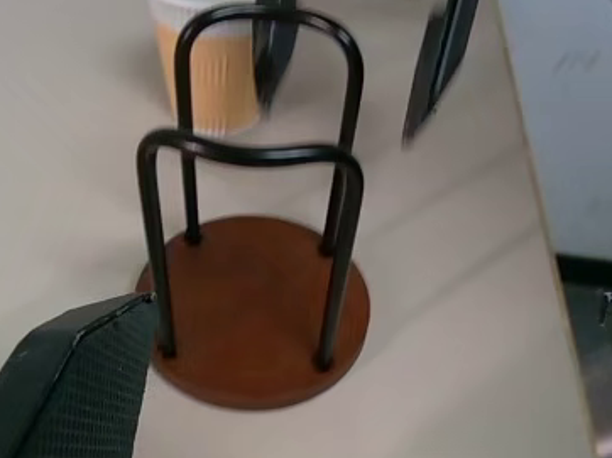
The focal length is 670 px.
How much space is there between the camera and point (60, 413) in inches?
2.64

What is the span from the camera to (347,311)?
295 mm

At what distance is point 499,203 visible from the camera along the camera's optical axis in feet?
1.179

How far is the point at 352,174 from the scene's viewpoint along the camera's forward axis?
20.8 centimetres

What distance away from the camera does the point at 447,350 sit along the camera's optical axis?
29.2cm

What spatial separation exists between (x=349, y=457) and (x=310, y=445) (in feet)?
0.052

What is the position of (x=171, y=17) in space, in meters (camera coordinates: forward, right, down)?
(0.330, -0.065, -0.103)

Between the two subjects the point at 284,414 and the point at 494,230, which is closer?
the point at 284,414

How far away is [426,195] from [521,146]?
7.6cm

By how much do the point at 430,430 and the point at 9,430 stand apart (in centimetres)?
22.7

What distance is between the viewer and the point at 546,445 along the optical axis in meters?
0.264

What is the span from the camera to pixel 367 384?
278 millimetres

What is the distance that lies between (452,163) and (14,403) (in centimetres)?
33.7

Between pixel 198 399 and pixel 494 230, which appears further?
pixel 494 230

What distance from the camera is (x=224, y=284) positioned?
301 mm

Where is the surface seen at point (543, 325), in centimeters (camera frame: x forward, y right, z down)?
(30.4, 10.9, 4.4)

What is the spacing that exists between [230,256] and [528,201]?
16.4 cm

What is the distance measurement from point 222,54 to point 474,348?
7.52 inches

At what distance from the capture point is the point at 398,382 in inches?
11.00

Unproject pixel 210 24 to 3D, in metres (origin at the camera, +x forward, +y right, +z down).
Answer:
(0.249, -0.035, -0.075)

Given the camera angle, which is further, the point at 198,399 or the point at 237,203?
the point at 237,203
